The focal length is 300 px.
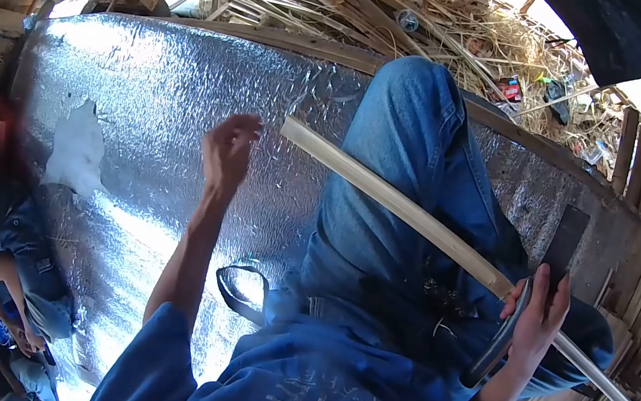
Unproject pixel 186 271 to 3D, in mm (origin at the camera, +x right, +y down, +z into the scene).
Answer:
(-170, 89, 339)

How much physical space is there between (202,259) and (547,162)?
0.610 metres

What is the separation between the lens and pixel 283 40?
0.478 meters

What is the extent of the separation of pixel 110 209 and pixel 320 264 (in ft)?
1.660

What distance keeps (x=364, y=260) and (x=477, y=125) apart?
316 mm

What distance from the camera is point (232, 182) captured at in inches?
14.97

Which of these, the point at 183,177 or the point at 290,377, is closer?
the point at 290,377

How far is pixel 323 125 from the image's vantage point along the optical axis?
1.532 ft

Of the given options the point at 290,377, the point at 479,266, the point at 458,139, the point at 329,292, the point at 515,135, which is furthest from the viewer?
the point at 515,135

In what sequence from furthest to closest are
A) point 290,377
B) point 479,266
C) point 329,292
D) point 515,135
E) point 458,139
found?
point 515,135, point 329,292, point 458,139, point 479,266, point 290,377

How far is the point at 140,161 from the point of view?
1.650 feet

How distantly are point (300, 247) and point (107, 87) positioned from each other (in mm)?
557

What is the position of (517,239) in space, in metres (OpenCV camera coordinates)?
(0.338, 0.067, 0.423)

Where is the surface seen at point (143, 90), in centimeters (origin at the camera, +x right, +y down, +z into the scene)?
(-35.9, -22.4, 48.9)

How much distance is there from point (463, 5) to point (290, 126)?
0.876 meters

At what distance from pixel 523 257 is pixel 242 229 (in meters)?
0.496

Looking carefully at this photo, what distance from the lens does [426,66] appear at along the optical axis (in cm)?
32.5

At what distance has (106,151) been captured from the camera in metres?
0.512

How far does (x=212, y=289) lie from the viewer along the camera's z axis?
21.71 inches

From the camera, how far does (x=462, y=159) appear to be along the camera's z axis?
1.176 feet

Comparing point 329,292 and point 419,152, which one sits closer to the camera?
point 419,152

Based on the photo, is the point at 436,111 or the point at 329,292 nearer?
the point at 436,111

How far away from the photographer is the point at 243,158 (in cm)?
38.5
